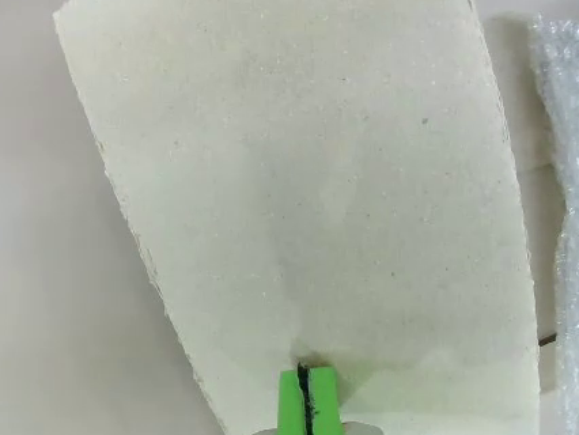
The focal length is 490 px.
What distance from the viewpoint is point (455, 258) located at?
12.6cm

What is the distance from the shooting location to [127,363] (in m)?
0.247

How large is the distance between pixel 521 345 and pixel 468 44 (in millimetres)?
84

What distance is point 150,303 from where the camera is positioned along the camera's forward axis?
236 mm

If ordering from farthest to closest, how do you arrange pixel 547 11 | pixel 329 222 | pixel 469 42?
pixel 547 11 > pixel 329 222 > pixel 469 42

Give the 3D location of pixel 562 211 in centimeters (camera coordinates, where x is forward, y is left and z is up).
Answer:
(22.2, -13.7, 0.5)

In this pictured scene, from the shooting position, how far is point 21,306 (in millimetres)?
238

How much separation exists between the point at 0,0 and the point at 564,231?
11.82 inches

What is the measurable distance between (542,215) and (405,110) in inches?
5.72

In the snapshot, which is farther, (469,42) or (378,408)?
(378,408)

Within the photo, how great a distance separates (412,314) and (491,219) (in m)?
0.035

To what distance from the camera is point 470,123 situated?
11.5 centimetres

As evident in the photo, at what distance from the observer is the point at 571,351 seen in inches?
9.61

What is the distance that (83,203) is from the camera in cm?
22.2

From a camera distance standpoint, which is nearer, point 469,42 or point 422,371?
point 469,42

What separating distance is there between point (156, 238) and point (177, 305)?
0.074 ft

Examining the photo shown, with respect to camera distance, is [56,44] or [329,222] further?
[56,44]

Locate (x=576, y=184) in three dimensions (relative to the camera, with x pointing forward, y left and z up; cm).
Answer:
(21.8, -14.4, 1.9)

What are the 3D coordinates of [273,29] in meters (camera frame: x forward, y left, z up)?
(0.119, 0.003, 0.048)

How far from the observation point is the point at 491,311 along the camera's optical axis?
128 millimetres

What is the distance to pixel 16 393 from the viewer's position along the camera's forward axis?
0.837 feet

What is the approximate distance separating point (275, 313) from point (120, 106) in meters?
0.076

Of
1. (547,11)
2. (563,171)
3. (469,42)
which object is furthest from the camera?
(563,171)
